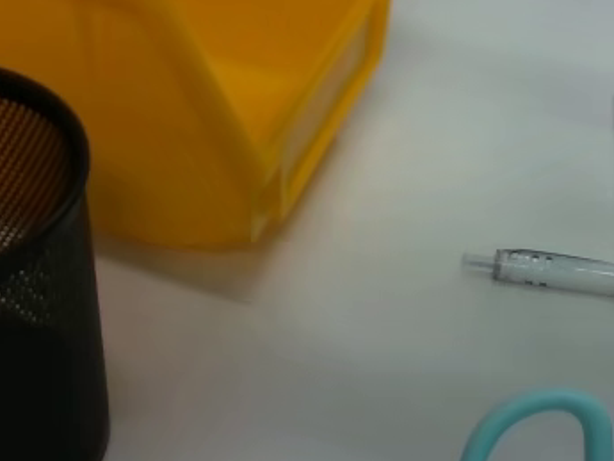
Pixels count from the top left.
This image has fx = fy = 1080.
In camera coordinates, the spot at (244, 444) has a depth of 32.9 centimetres.
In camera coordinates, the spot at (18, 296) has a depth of 24.7 centimetres.
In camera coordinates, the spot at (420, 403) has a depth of 34.4 centimetres.
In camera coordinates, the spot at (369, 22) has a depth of 40.9 centimetres.
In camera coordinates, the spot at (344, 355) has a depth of 35.6 centimetres.
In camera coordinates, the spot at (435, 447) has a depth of 33.1 centimetres.
